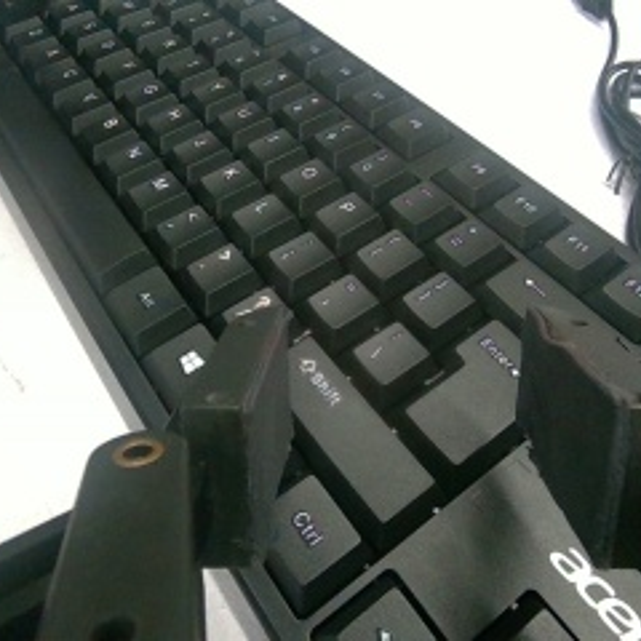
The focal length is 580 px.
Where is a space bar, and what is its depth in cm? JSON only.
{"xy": [113, 257], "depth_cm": 15.6}
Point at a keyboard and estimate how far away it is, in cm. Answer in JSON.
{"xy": [239, 180], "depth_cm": 17.1}
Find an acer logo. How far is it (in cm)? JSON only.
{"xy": [615, 612], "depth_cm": 10.6}
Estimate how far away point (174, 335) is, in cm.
14.5
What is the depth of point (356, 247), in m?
0.159
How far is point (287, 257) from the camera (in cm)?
15.2
